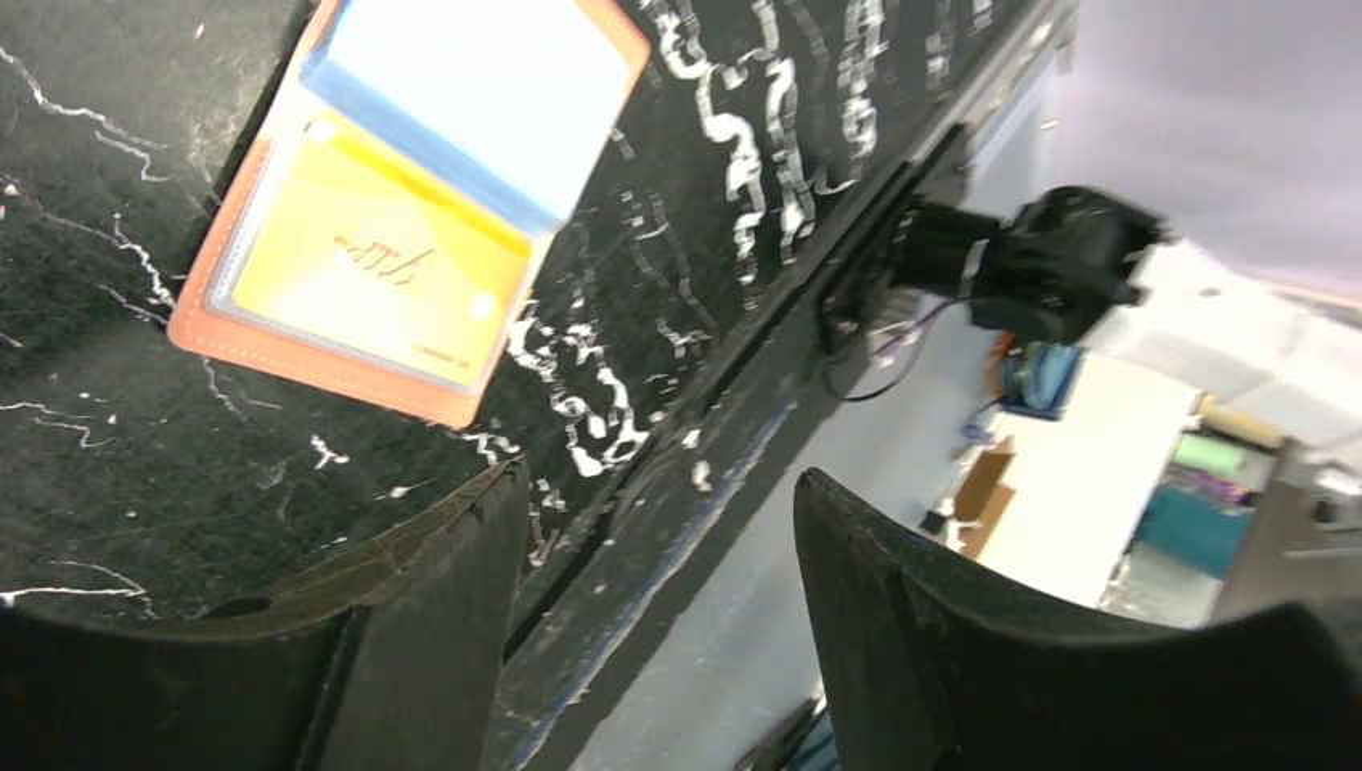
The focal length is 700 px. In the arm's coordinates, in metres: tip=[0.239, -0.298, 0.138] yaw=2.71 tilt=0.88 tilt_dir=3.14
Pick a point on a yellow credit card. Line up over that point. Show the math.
Yellow credit card: pixel (376, 272)
Going straight down, the gripper lands at: (390, 319)
Error right in the picture ≈ 0.000 m
Error up in the picture ≈ 0.015 m
Picture right, in the arm's axes = (cos(yaw), sin(yaw)) = (cos(2.71), sin(2.71)) = (-0.908, 0.418)
Picture up, in the arm's axes = (-sin(yaw), cos(yaw)) = (-0.418, -0.908)
Move = error right × picture right + error up × picture up = 0.000 × (-0.908, 0.418) + 0.015 × (-0.418, -0.908) = (-0.006, -0.014) m
Target = tip + move = (0.239, -0.298) + (-0.006, -0.014) = (0.233, -0.312) m
Length of the move = √((-0.006)² + (-0.014)²) = 0.015 m
Lined up to begin with (within 0.02 m)? 0.015 < 0.02, so yes
